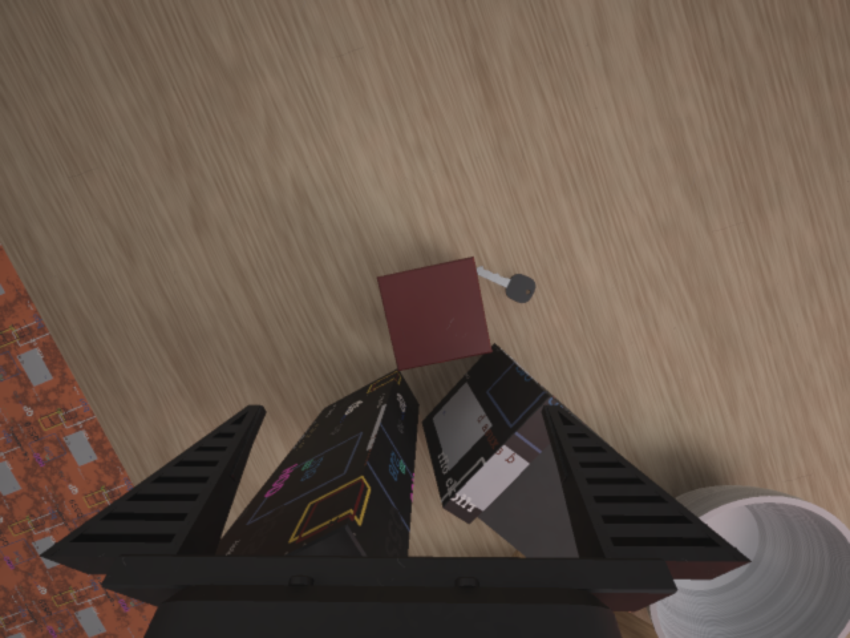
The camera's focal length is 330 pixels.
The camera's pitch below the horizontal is 82°.
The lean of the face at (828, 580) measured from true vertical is 23°.
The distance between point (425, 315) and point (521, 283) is 10 cm.
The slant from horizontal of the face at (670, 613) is 57°.
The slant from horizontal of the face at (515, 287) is 0°.
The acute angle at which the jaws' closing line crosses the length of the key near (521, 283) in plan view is 25°.
